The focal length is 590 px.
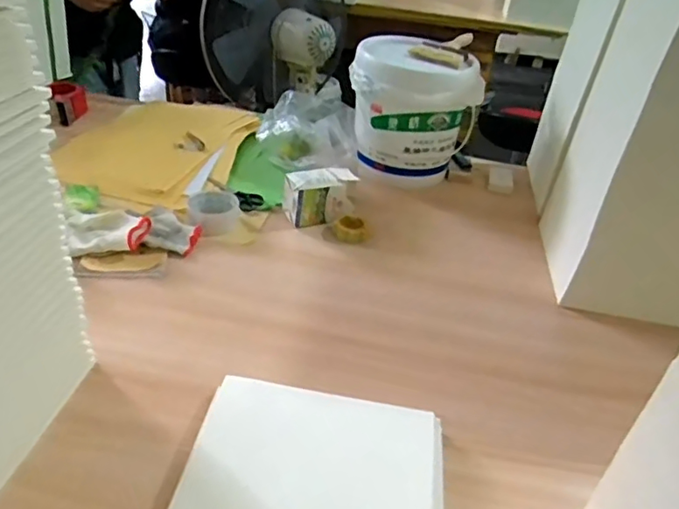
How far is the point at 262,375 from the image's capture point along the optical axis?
0.77 meters

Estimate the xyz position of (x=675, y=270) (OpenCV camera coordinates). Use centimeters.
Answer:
(47.8, 2.3, 83.4)

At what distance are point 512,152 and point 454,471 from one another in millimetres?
1631

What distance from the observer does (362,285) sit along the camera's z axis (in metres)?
0.94

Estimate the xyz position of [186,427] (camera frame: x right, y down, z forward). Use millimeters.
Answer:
(-181, 205, 695)

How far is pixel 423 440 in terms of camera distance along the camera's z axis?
0.66 metres

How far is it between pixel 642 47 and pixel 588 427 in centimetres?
54.7

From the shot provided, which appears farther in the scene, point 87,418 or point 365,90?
point 365,90

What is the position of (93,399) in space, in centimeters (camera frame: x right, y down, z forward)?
(-30.0, 17.6, 71.3)

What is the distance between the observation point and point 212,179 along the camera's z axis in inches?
44.65

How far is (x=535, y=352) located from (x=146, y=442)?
551 mm

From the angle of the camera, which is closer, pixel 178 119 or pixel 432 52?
pixel 432 52

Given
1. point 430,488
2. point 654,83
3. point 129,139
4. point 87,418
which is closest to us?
point 430,488

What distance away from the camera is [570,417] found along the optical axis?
77.4cm

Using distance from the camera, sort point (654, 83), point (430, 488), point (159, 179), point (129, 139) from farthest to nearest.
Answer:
1. point (129, 139)
2. point (159, 179)
3. point (654, 83)
4. point (430, 488)

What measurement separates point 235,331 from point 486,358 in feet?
1.18

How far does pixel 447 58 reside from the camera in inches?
44.51

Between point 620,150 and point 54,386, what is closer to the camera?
point 54,386

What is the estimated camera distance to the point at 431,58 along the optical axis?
44.23 inches

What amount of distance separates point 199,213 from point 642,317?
74.8 cm

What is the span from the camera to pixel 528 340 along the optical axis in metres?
0.88

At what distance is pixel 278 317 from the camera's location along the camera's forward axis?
2.789 feet

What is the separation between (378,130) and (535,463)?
0.68 meters
